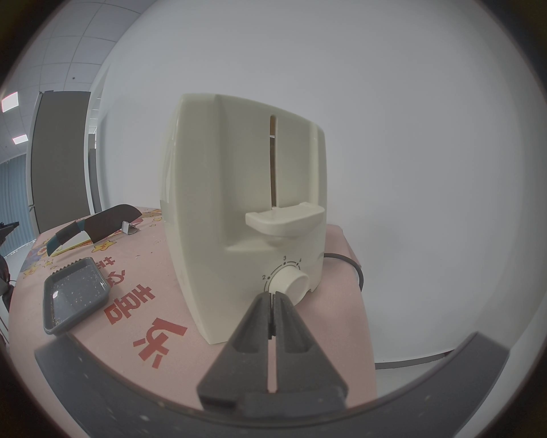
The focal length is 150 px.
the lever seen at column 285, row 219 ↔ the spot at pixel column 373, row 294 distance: 48.6cm.
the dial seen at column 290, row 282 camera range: 9.1cm.
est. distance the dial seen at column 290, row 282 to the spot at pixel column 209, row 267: 5.1cm.
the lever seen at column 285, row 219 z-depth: 7.6cm.
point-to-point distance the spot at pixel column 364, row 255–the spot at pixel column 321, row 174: 34.6cm.
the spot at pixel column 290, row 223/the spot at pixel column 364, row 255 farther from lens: The spot at pixel column 364, row 255.
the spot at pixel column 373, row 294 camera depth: 37.4cm.
